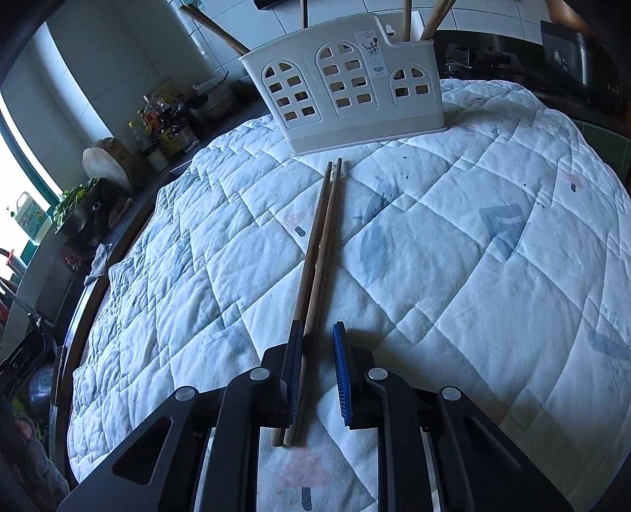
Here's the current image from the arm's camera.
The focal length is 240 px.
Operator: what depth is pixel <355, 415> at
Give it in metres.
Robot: 0.067 m
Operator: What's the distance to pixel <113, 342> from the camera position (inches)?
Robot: 8.3 in
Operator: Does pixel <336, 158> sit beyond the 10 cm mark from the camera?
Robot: Yes
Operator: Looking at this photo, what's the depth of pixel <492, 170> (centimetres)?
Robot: 15.4 cm
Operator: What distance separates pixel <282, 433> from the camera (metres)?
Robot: 0.103 m
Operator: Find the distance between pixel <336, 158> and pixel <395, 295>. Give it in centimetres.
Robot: 16.8 cm
